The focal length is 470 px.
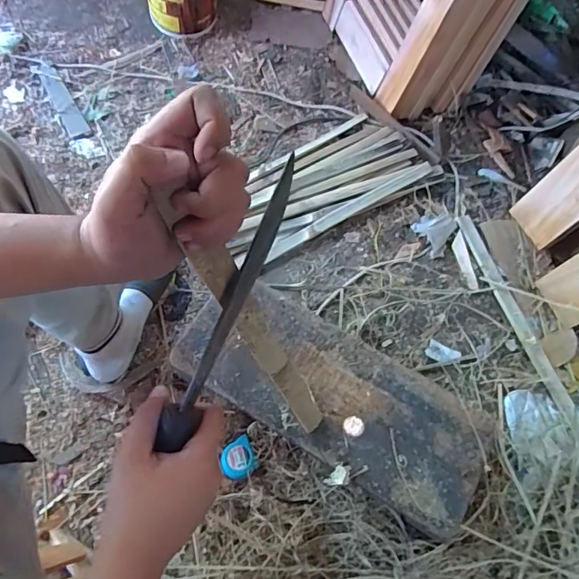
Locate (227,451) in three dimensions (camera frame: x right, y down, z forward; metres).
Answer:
(-0.102, 0.269, 0.780)

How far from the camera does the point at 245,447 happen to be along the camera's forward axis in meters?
0.782

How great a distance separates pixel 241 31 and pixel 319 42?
218 millimetres

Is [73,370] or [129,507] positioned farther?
[73,370]

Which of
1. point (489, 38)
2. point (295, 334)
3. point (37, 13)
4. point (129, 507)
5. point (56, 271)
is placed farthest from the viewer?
point (37, 13)

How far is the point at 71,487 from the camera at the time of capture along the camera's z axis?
772mm

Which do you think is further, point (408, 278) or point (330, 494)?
point (408, 278)

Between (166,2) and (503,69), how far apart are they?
87.9 centimetres

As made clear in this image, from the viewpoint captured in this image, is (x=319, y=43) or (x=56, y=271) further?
(x=319, y=43)

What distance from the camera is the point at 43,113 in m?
1.101

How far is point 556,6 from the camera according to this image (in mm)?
1208

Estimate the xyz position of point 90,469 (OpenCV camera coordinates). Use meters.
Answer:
(-0.332, 0.299, 0.782)

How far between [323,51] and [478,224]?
2.114ft

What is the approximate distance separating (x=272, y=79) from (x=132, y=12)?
1.461 ft

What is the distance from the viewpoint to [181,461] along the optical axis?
375 mm

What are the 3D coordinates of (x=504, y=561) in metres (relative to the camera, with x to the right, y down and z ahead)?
(0.325, 0.411, 0.710)

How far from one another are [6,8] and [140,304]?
97.5 centimetres

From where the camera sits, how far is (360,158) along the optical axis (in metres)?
1.068

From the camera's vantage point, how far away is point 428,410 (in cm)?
73.0

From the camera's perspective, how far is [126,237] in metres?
0.272

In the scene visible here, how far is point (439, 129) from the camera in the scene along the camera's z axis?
3.544ft

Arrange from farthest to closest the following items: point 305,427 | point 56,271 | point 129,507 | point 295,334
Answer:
point 295,334 > point 305,427 > point 129,507 > point 56,271

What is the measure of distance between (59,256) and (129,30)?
1.216 metres
